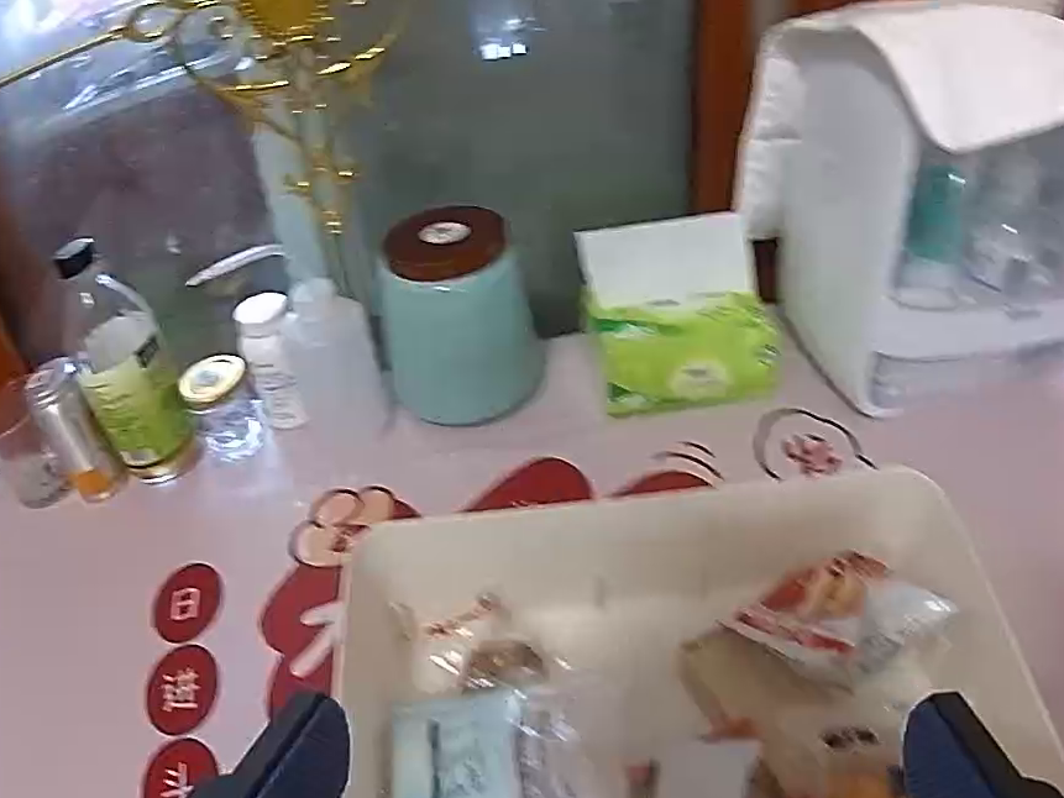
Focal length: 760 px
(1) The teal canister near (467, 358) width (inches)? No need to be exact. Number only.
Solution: 4
